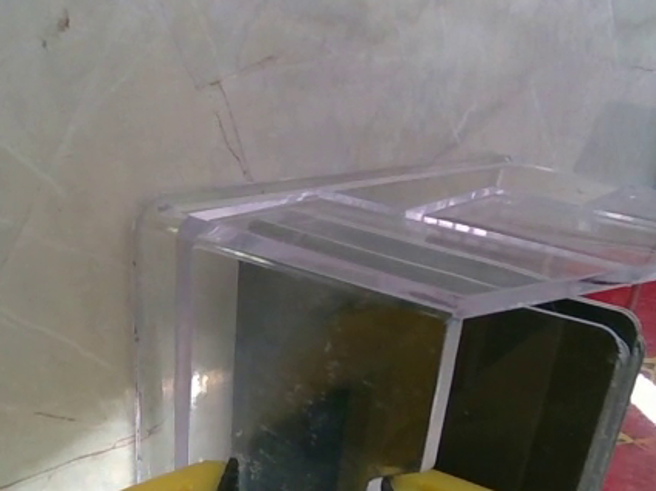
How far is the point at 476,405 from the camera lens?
0.278 feet

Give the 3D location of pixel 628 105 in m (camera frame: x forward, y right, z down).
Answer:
(0.182, 0.088, -0.041)

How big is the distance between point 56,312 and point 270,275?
0.103ft

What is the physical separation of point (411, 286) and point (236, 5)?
0.157 feet

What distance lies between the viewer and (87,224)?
0.08 m

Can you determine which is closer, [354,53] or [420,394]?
[420,394]

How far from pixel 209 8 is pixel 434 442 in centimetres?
6.8

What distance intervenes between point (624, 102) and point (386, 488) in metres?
0.15

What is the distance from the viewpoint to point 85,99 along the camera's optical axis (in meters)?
0.08

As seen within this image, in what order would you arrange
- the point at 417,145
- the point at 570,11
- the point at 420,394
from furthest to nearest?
1. the point at 570,11
2. the point at 417,145
3. the point at 420,394

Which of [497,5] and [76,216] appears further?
[497,5]

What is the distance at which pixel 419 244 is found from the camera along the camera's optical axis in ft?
0.32

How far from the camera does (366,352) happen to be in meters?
0.08

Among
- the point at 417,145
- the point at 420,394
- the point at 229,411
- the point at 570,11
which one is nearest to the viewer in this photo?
the point at 420,394

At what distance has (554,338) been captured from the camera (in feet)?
0.25

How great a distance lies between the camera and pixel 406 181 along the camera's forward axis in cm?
12.6

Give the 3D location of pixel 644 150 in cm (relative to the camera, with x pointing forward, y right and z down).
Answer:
(20.0, 10.2, -3.0)

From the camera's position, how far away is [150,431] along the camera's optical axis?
103 mm

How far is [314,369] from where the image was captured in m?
0.09

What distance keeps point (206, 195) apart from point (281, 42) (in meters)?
0.03

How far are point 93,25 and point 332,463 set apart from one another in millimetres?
69

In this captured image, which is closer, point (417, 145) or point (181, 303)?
point (181, 303)

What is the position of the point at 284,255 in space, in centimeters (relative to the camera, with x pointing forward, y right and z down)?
(8.7, -0.6, 0.1)
